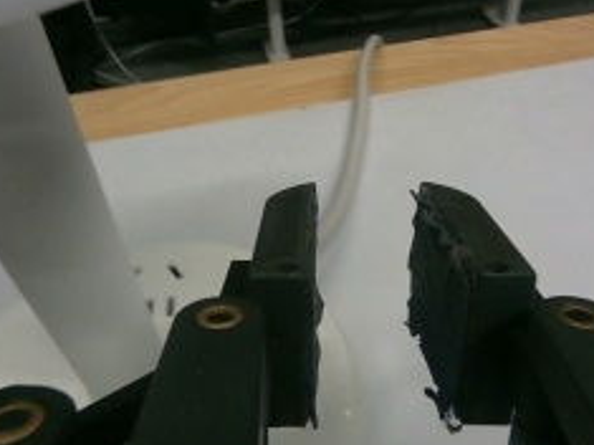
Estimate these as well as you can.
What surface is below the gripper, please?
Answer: A white tabletop.
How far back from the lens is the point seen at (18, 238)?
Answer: 10.0 centimetres
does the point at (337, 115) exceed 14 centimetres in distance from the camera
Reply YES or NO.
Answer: YES
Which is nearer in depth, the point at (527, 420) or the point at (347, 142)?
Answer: the point at (527, 420)
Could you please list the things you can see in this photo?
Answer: I can see a black two-fingered gripper, a pale cord, a white round base with slots in it, a white upright panel or post, and a white tabletop with a wood-coloured edge.
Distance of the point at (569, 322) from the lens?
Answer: 6.9 centimetres
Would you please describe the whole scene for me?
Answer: A black gripper with two open, rough-edged fingers reaches over a white tabletop with a wood-coloured edge. A pale cord runs over that edge onto the table, and a white round base with dark slots sits beside a white upright piece on the left. The area beyond the table is dark, with some cables visible.
